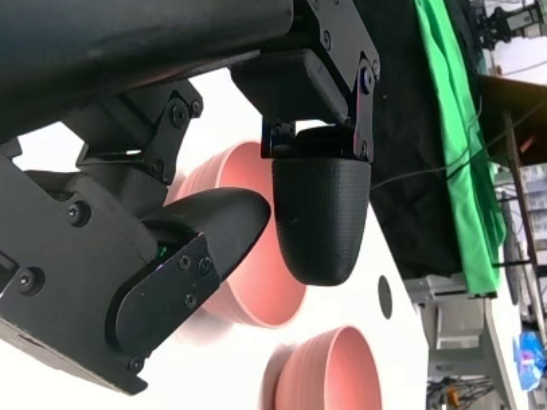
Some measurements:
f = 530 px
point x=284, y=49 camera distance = 4.8 in
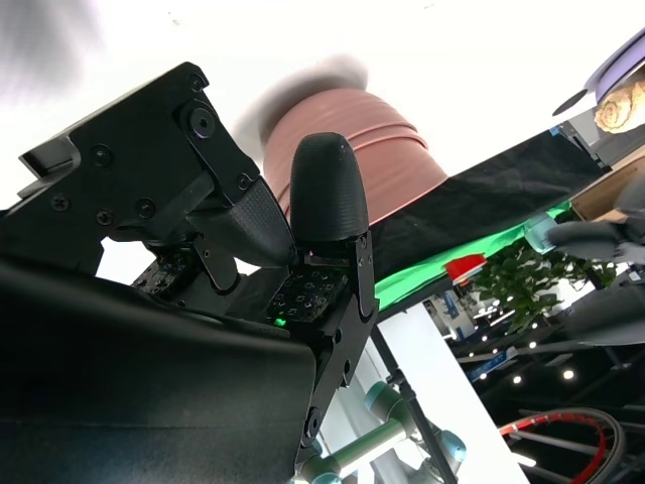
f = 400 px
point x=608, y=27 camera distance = 17.9 in
